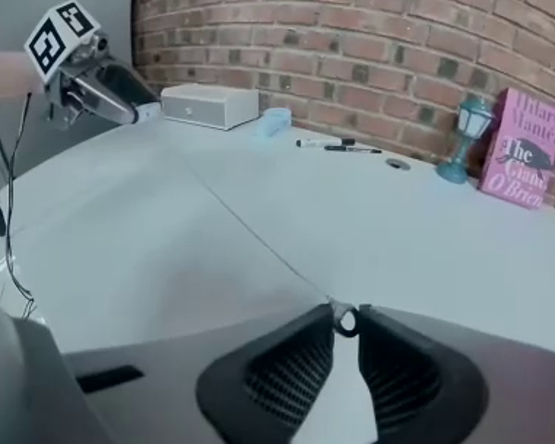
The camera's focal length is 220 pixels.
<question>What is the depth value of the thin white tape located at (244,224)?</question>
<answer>11.3 in</answer>
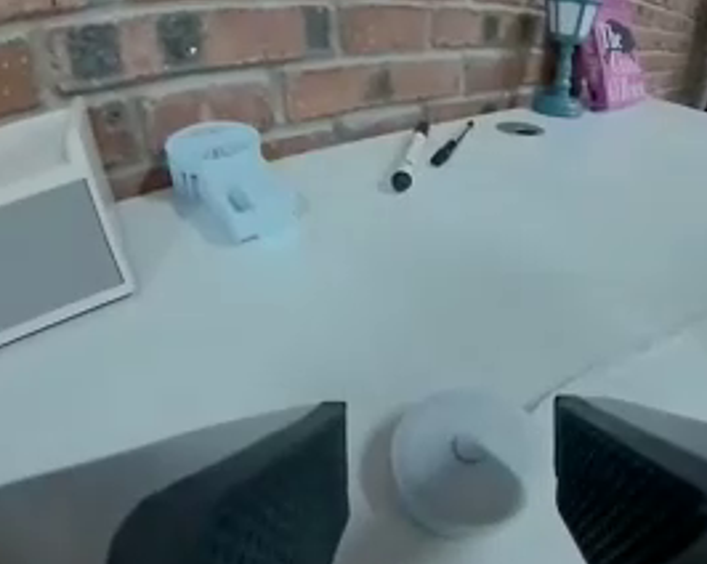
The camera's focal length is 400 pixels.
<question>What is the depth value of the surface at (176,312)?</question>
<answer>8.0 in</answer>
